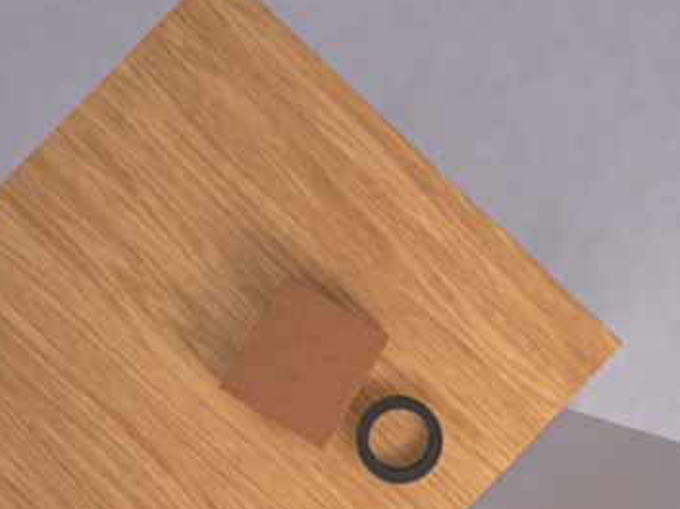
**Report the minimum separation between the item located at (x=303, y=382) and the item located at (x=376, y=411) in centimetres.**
2

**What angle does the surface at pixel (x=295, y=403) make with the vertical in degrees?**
90

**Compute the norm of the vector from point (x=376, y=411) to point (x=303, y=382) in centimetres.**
10

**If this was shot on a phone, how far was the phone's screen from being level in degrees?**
8

